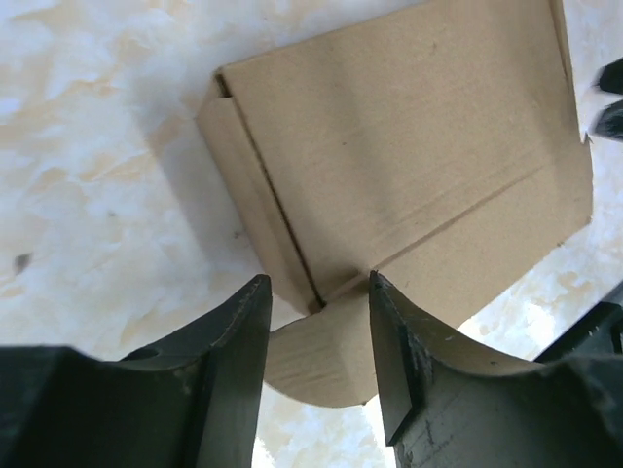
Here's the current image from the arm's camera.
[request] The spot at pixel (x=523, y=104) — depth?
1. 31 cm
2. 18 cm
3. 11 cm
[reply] 2
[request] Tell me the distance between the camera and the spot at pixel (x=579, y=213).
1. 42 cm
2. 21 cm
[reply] 2
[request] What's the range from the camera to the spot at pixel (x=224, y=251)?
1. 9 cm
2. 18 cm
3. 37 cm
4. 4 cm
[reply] 2
